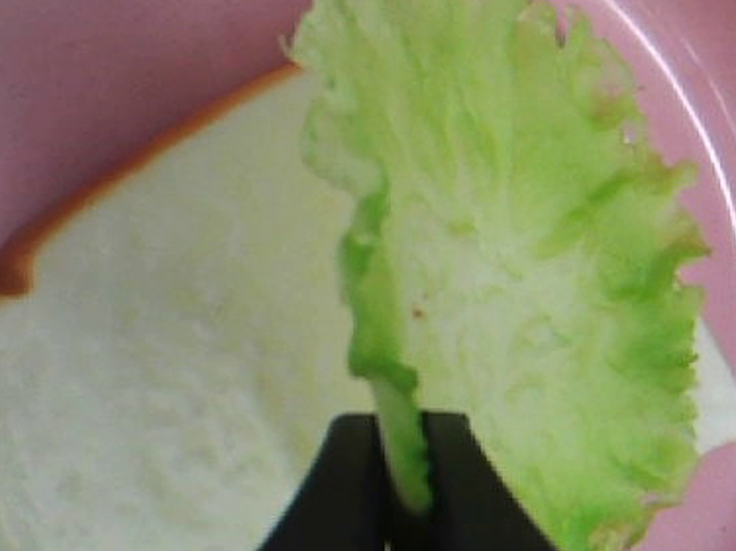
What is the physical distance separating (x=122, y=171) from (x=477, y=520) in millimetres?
83

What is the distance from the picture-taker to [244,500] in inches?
5.89

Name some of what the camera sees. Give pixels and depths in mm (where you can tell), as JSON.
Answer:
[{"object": "lettuce", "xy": [525, 222]}, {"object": "bread", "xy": [124, 451], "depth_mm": 144}]

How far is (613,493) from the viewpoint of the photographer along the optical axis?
0.17 metres

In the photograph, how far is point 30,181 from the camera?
16.0 cm

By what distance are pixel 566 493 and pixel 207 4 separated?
103 mm

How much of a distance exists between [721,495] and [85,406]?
0.13m

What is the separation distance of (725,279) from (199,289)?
0.364ft

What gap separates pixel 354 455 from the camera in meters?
0.10

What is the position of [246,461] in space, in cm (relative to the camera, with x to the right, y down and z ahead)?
(-1.8, 2.8, 15.0)

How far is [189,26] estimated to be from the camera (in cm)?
16.5

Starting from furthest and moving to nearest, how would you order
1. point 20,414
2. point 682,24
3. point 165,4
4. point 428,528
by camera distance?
1. point 682,24
2. point 165,4
3. point 20,414
4. point 428,528

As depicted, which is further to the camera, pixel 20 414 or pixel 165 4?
pixel 165 4

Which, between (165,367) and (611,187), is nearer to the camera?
(165,367)

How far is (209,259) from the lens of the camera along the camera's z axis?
0.15 metres

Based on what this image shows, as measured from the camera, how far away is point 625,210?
0.17m

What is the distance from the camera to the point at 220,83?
0.551 ft

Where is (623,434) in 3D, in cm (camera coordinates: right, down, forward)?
(4.4, 2.7, 16.9)
